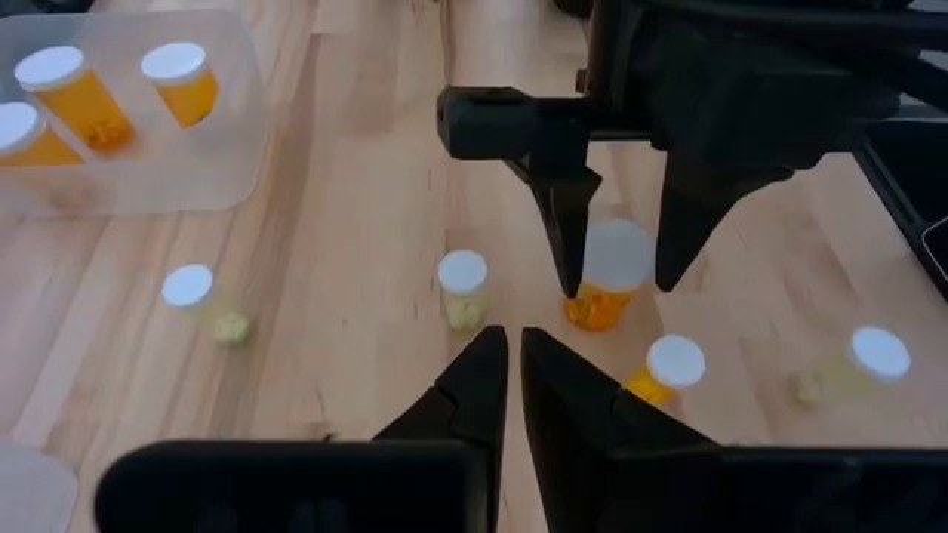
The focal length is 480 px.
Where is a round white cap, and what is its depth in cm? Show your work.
Pixel: (676, 357)
Opposite edges: (648, 361), (704, 361)
Apparent size = 704 - 648 = 56 px
Actual size ≈ 2.7 cm
Distance = focal length × actual size / apparent size = 480 × 2.7 / 56 = 23.1 cm
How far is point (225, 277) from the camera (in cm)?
33.2
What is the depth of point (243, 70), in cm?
35.7
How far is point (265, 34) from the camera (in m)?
0.485
